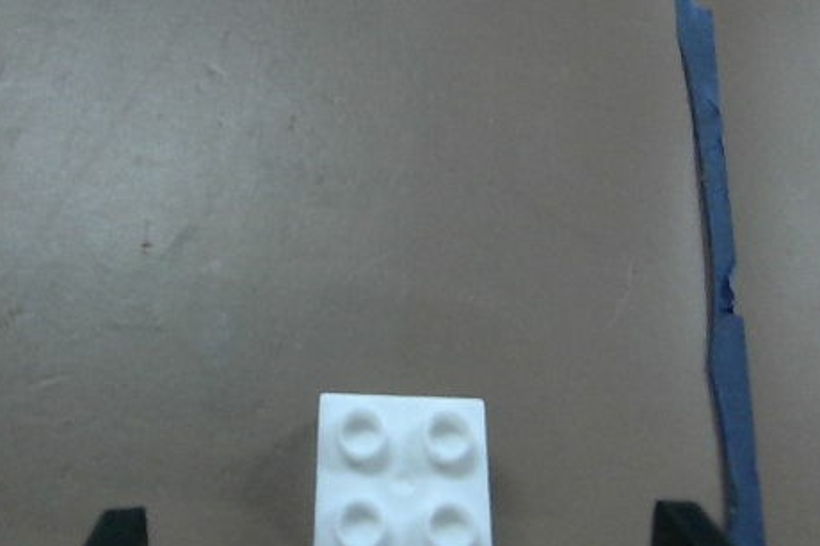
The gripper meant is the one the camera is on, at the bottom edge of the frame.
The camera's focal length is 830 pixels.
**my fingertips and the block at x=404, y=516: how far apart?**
~0.014 metres

